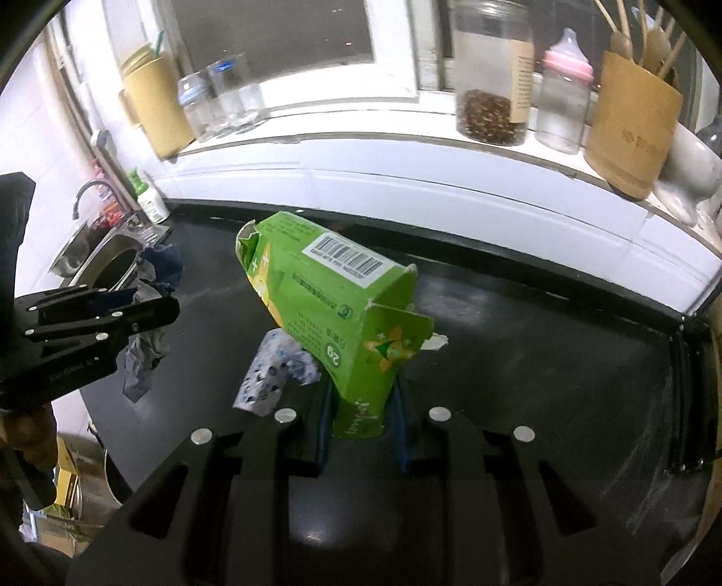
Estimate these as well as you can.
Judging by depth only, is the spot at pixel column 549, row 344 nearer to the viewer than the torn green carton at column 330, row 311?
no
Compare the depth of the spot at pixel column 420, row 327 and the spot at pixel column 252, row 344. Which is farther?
the spot at pixel column 252, row 344
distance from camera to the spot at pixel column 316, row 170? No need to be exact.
36cm
